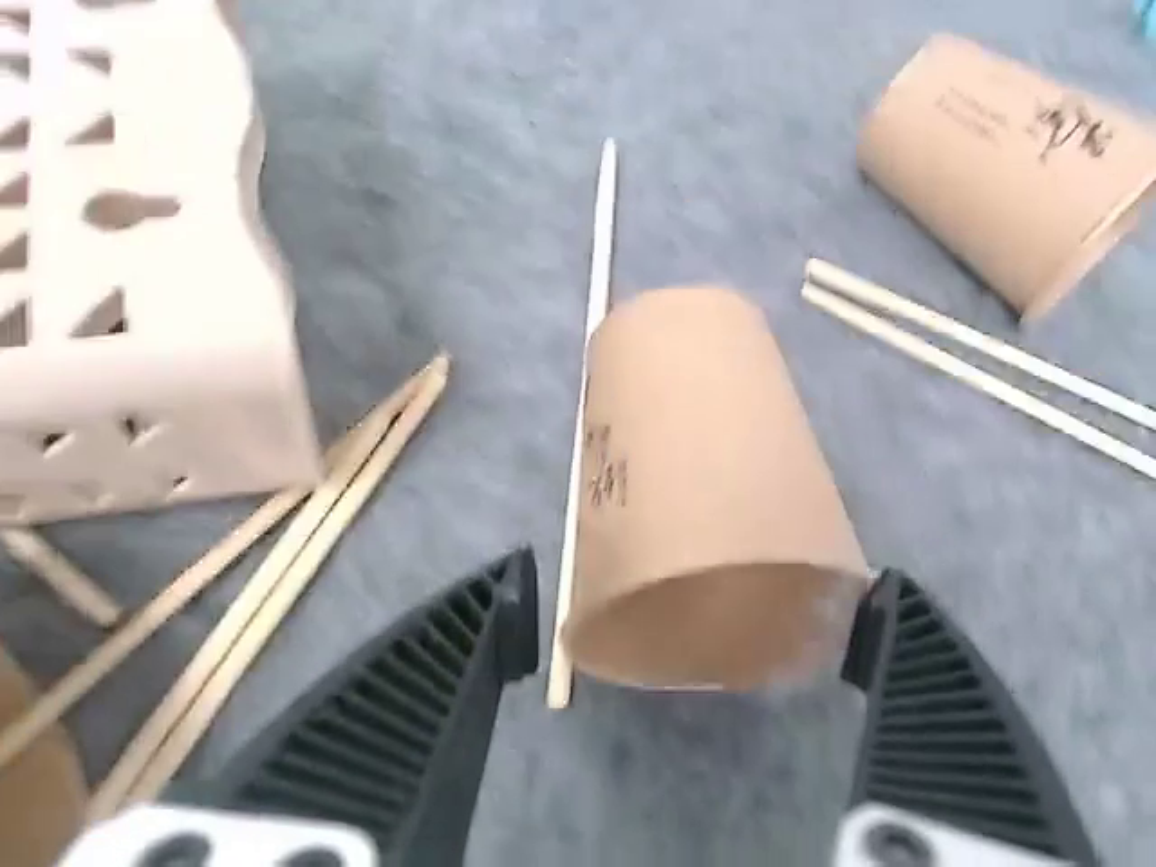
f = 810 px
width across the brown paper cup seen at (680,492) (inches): 2
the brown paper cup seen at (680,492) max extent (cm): 10
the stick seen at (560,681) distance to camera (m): 0.21
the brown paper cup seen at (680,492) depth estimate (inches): 7
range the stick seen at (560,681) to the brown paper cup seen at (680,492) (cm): 7
